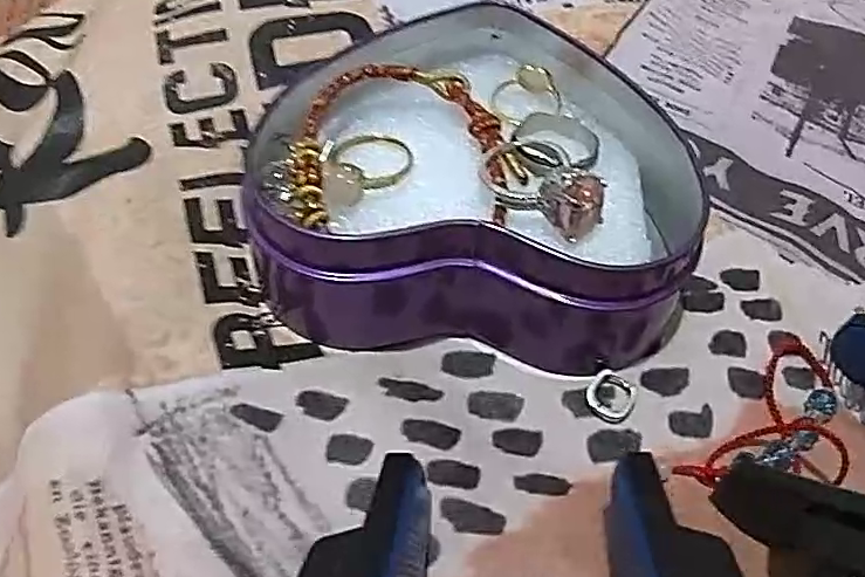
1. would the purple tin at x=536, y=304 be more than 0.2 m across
No.
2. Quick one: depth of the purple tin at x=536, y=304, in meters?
Around 0.143 m.
